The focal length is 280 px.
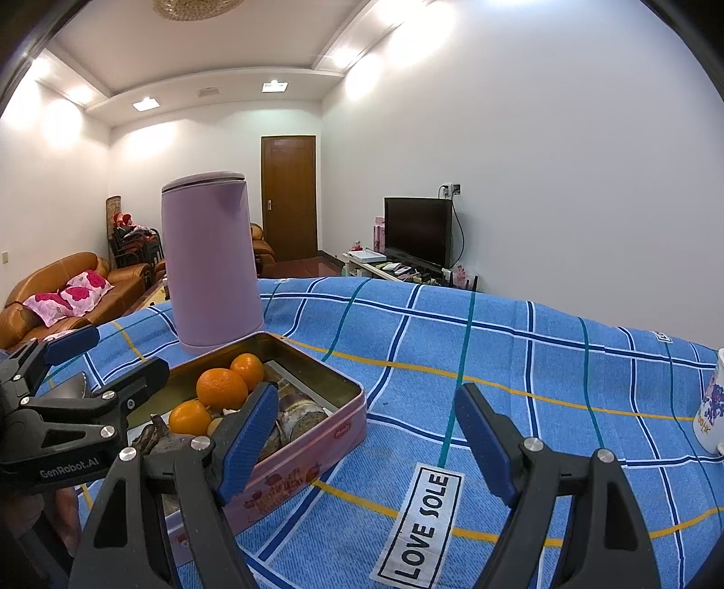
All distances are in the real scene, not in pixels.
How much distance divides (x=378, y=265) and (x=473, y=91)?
1.47 meters

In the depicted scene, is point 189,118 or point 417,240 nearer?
point 417,240

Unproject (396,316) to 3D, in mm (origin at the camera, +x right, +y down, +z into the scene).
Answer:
(38, 5, 343)

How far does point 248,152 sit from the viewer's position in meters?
3.46

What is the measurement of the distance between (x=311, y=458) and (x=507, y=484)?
13.4 centimetres

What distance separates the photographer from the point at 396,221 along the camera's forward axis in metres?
2.08

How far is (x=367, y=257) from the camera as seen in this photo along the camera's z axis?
7.341 feet

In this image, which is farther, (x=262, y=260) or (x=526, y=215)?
(x=262, y=260)

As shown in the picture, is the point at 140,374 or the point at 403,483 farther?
the point at 403,483

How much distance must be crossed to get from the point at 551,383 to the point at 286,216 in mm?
4378

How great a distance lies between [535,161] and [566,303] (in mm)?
733

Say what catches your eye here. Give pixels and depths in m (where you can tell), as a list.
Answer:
- floral paper cup (715, 407)
- tall lilac kettle (210, 263): 0.292 m
- pink metal tin (316, 448): 0.163 m

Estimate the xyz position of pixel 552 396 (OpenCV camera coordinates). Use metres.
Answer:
(0.195, 0.088, 0.232)

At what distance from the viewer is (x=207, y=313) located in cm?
30.8

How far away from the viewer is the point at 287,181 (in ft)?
12.72

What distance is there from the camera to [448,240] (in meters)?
1.63

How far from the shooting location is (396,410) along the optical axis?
0.24 meters

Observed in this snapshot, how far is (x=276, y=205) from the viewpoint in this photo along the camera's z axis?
3935 mm
